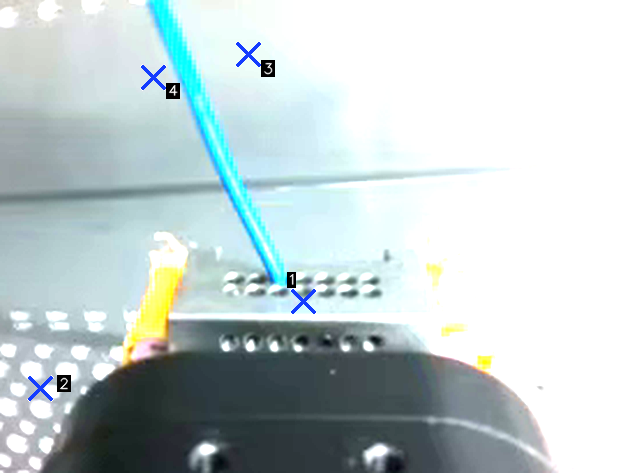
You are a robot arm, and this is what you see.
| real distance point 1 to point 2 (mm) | 252 |
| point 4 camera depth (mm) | 250 |
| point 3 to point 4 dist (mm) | 39 |
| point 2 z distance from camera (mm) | 318 |
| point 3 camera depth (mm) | 236 |
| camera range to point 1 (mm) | 108 |
